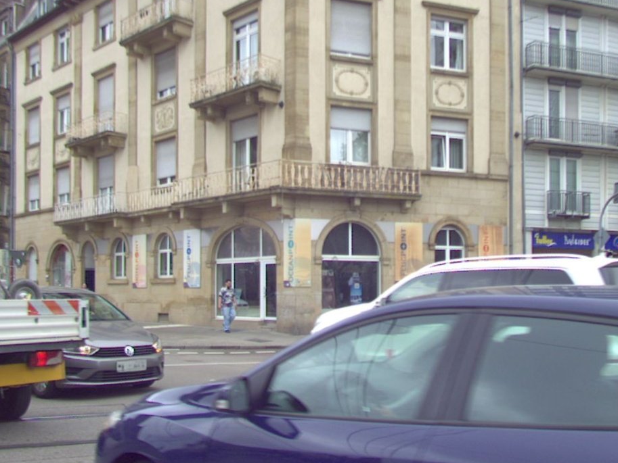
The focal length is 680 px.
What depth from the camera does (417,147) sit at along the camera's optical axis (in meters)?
24.2

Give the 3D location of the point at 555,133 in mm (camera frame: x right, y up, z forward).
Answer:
(9473, 3643, 26186)

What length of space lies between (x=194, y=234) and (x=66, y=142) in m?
12.1

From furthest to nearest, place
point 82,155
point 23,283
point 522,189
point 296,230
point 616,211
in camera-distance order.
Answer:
1. point 82,155
2. point 616,211
3. point 522,189
4. point 296,230
5. point 23,283

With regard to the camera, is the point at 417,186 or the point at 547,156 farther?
the point at 547,156

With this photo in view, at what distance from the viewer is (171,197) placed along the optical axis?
27.5 meters

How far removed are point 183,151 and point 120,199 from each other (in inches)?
200

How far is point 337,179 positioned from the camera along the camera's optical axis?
22438mm

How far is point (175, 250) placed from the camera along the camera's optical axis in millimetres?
26999

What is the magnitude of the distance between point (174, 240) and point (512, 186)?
13.2 metres

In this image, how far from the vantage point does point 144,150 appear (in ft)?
95.7

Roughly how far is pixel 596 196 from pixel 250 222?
14.1m

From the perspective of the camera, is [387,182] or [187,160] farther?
[187,160]

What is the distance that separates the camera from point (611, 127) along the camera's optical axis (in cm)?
2776

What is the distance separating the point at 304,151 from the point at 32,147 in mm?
20820

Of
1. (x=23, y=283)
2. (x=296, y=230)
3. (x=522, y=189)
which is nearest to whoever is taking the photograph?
(x=23, y=283)

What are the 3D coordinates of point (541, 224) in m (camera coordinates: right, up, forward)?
(9.03, 0.26, 26.18)

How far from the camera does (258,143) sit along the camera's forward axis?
2902cm

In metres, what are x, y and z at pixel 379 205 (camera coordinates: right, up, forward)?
(2.43, 0.86, 23.43)

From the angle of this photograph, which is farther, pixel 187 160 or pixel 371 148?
pixel 187 160

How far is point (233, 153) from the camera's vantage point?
82.7ft

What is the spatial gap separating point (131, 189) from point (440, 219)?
1337 cm

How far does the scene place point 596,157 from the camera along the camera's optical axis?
89.8 ft
